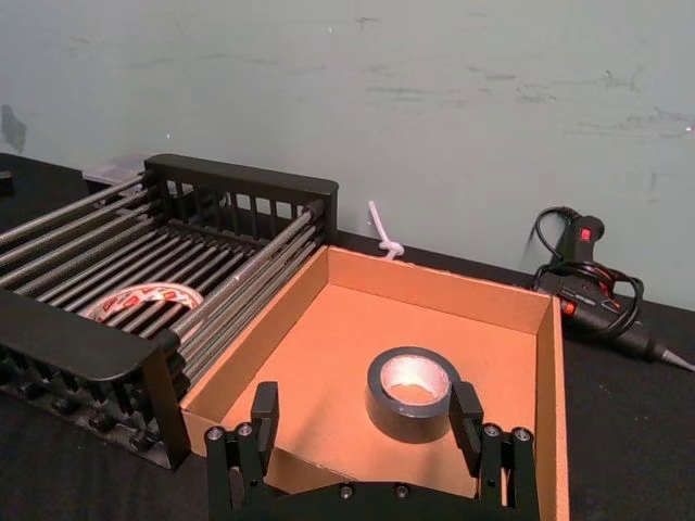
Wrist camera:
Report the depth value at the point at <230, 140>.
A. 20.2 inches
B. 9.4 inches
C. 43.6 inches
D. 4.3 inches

A. 20.2 inches

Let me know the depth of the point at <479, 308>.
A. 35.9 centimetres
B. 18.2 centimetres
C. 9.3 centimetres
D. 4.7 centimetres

A. 35.9 centimetres

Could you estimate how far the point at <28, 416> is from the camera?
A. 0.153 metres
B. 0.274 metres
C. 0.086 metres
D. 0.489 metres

B. 0.274 metres

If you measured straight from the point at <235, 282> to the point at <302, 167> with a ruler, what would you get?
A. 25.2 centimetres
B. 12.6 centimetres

A. 25.2 centimetres

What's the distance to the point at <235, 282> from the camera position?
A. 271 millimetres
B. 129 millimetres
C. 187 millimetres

A. 271 millimetres

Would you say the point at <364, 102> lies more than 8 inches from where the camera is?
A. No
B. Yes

B. Yes

